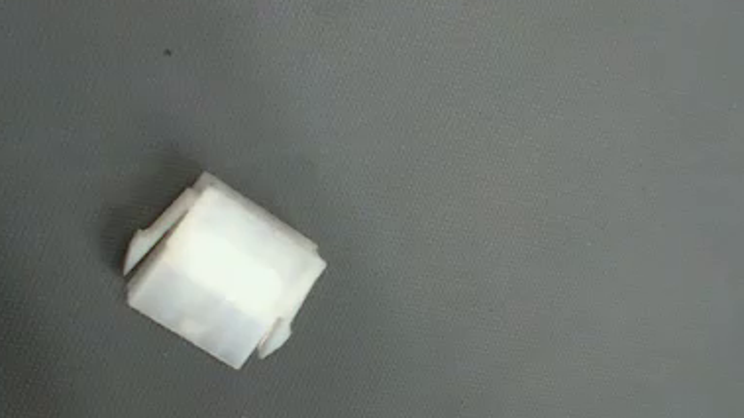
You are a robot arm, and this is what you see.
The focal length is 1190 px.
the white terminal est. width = 2.8 centimetres.
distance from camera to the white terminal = 19.9 centimetres.
